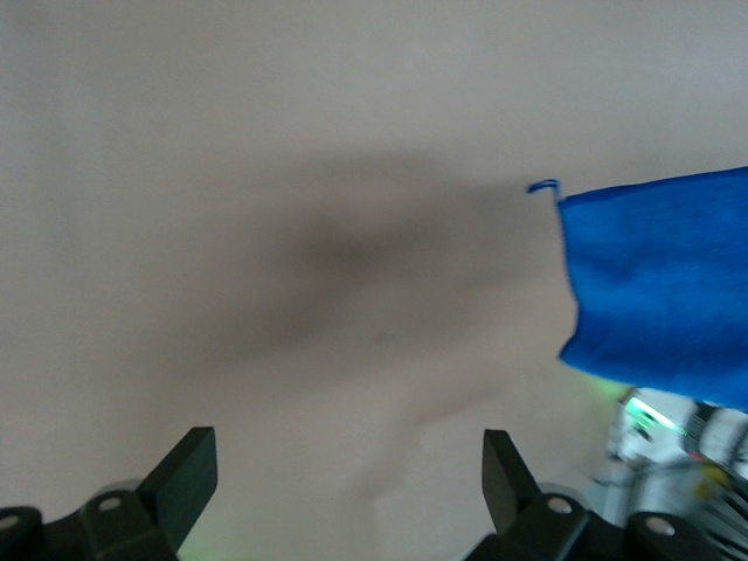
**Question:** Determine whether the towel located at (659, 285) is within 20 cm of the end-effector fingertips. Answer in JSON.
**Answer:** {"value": false}

